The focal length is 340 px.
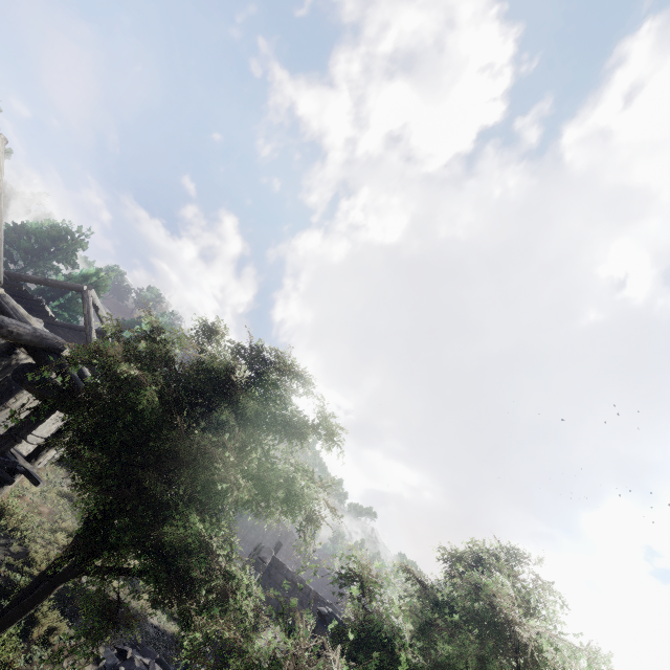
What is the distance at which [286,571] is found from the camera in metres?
15.6

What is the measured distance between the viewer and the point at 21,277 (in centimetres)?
1725

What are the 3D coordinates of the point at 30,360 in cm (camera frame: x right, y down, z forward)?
(-1000, 84, 1102)

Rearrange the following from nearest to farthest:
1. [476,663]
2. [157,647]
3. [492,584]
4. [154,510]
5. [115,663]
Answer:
[476,663] < [492,584] < [154,510] < [115,663] < [157,647]

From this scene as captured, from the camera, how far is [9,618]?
692cm

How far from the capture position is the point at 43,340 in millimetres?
7957

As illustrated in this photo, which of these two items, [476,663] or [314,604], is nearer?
[476,663]

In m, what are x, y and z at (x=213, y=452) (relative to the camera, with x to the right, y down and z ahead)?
(-2.32, 2.24, 6.38)

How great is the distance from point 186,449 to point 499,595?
5.70 meters

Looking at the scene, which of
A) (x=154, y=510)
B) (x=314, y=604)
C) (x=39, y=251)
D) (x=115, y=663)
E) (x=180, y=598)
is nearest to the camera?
(x=180, y=598)

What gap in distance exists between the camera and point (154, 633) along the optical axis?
12477 mm

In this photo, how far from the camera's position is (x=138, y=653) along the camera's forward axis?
10.7 meters

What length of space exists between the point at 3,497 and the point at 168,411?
10972 millimetres

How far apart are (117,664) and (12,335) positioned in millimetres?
9983

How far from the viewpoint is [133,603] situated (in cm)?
1278

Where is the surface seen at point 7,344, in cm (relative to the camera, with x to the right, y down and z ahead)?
(-960, 29, 983)

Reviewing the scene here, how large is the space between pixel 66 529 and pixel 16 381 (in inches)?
353

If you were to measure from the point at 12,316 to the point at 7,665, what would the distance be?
8.03 m

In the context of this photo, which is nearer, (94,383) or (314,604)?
(94,383)

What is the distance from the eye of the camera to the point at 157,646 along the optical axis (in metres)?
11.8

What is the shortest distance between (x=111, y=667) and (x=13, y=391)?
8480 mm

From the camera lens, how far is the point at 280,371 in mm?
9570

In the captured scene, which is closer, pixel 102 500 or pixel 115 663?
pixel 102 500
